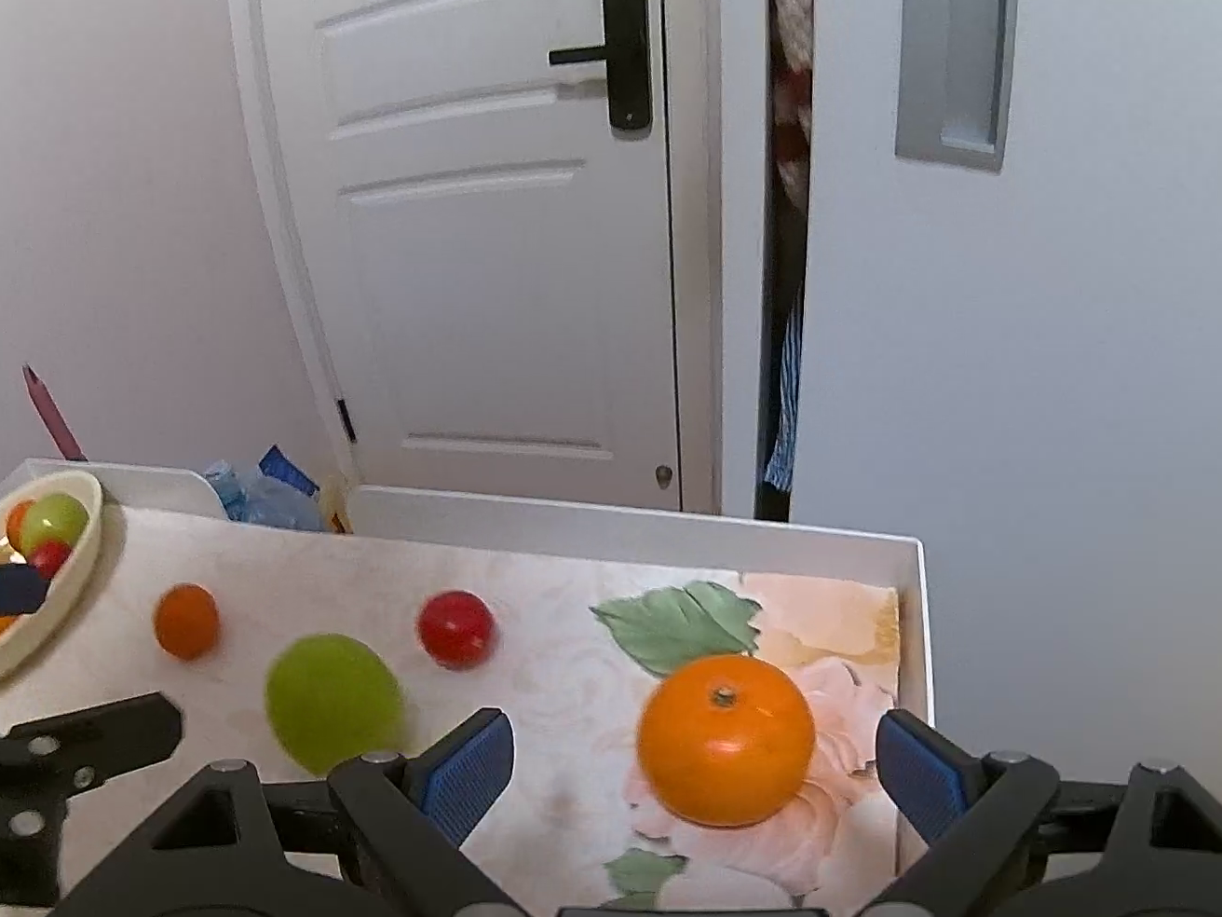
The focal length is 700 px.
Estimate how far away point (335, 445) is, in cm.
144.4
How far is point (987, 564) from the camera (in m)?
0.369
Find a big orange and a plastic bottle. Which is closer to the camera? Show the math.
Big orange: pixel (726, 739), depth ≈ 20.5 cm
Plastic bottle: pixel (260, 494), depth ≈ 94.3 cm
Comparison: 20.5 < 94.3
Closer to the camera: big orange
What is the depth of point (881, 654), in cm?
26.8
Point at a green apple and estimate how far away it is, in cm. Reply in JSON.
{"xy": [334, 701], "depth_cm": 21.1}
